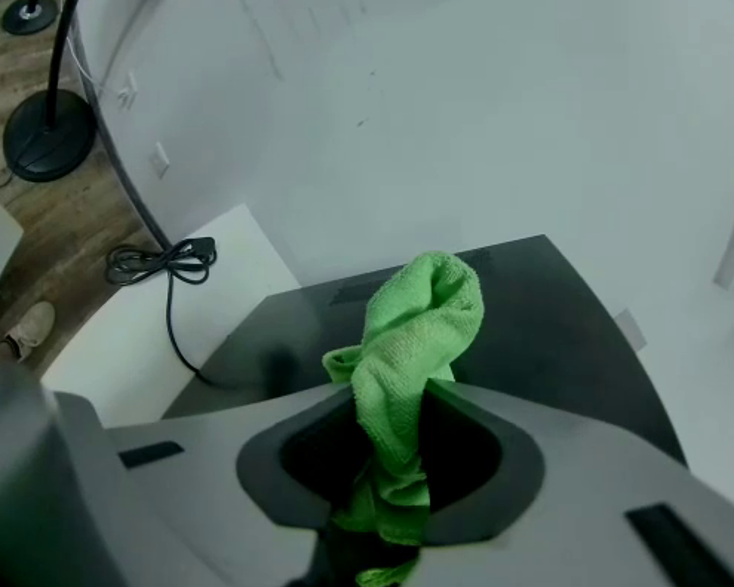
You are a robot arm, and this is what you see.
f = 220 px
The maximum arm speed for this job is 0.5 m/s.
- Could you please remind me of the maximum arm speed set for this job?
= The maximum arm speed is 0.5 m/s.
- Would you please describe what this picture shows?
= A gripper is holding a crumpled green cloth above a dark surface next to a pale wall, with a bundled black cable and part of someone's foot off to the left.
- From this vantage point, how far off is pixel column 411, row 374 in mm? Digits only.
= 92
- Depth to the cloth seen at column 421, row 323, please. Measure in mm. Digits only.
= 99
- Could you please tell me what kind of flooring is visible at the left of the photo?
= The floor looks like brown wood planks.
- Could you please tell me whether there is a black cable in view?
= Yes, there is a bundled black cable on the left side.
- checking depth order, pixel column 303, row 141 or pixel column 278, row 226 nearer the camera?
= pixel column 303, row 141
